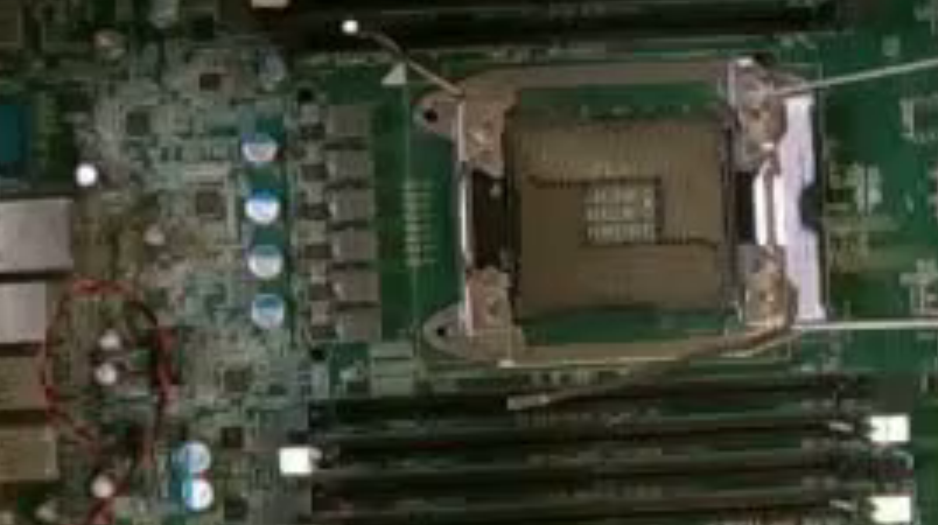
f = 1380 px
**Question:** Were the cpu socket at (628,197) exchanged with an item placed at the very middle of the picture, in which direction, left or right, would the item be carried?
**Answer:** right

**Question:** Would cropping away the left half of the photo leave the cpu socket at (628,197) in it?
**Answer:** yes

